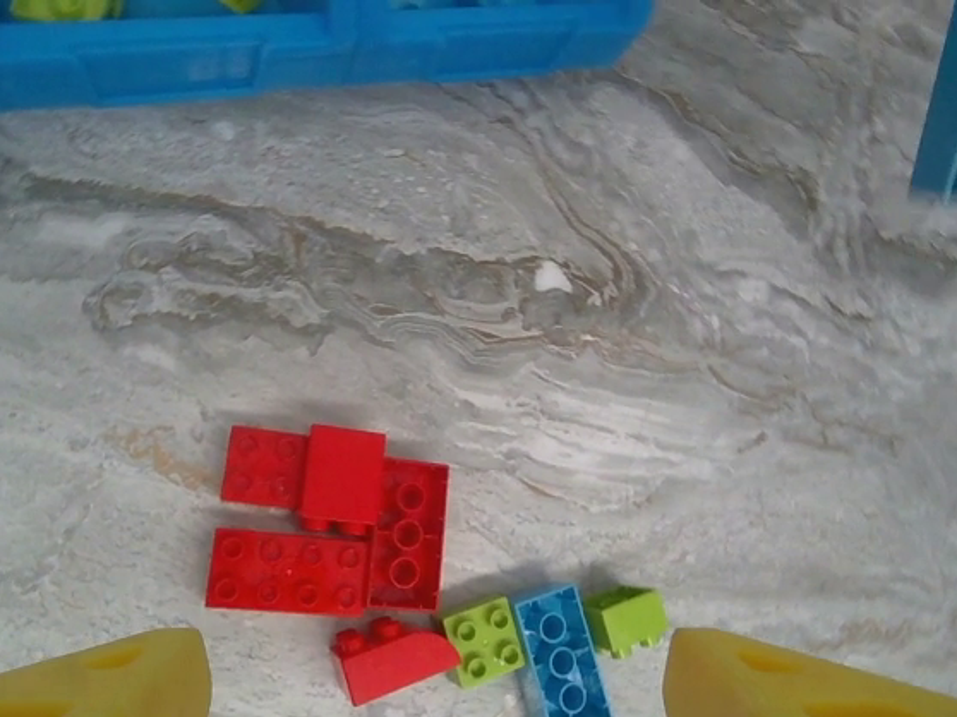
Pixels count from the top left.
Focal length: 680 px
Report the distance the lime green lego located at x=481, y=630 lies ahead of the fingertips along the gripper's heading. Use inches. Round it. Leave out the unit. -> 6
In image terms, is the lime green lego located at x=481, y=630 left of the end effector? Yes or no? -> no
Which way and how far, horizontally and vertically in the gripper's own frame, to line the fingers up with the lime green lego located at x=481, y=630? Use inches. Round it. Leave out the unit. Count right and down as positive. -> (1, 6)
